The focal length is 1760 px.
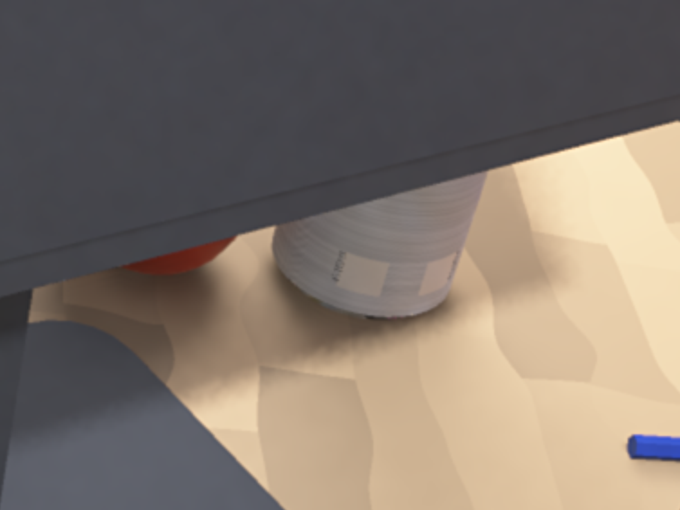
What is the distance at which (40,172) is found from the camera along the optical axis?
388mm

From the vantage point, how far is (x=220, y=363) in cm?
56.9

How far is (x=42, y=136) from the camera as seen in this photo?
15.04 inches

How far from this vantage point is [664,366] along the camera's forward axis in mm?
626

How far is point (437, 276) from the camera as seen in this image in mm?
602

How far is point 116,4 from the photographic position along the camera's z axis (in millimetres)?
375

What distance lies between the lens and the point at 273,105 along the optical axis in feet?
1.399

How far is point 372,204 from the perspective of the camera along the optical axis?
57.7 cm
